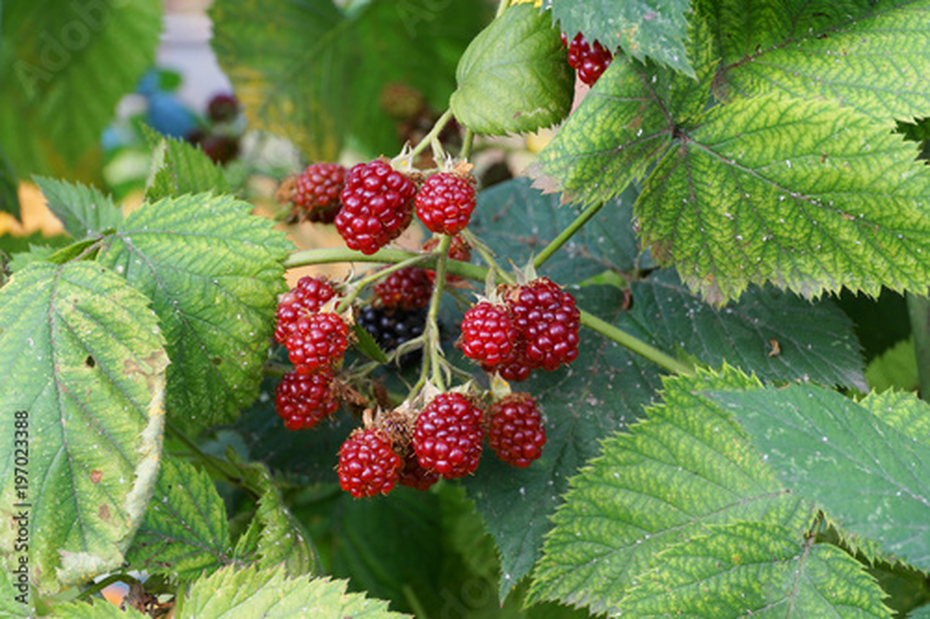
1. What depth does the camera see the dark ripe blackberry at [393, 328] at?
Close to 13.4 inches.
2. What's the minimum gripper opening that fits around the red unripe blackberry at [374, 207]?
Close to 0.6 inches.
